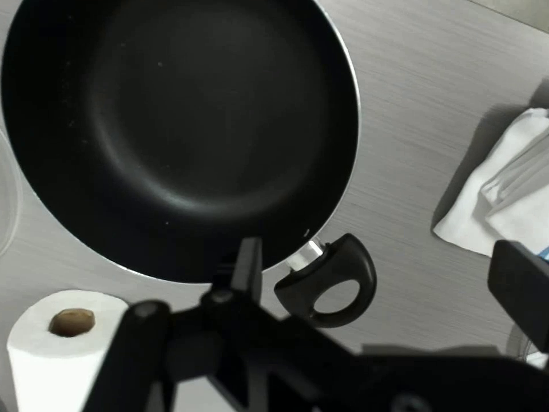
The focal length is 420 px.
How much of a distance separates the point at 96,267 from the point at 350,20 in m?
0.36

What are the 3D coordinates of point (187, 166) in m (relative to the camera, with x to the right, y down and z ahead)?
(-0.083, -0.037, 0.405)

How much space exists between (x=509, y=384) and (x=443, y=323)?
1.316 ft

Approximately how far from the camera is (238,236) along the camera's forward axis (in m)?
0.39

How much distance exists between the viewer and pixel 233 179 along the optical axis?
0.41 metres

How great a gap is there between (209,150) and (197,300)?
17.6 centimetres

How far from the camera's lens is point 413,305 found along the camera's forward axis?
447 mm

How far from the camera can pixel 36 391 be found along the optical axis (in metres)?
0.40

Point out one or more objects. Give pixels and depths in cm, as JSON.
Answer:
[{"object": "pot", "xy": [215, 114], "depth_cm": 38.4}]

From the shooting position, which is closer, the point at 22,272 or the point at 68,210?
the point at 68,210

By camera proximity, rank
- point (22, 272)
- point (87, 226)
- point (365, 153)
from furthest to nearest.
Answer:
point (22, 272) → point (365, 153) → point (87, 226)

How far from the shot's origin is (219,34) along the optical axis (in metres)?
0.36

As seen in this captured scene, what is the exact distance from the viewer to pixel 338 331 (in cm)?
46.9

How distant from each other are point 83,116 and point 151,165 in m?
0.07

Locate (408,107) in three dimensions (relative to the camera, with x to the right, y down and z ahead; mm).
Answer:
(119, -87, 367)

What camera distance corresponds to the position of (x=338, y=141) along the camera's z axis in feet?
1.09

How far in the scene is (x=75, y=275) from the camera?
474 millimetres

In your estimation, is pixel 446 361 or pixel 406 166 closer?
pixel 446 361
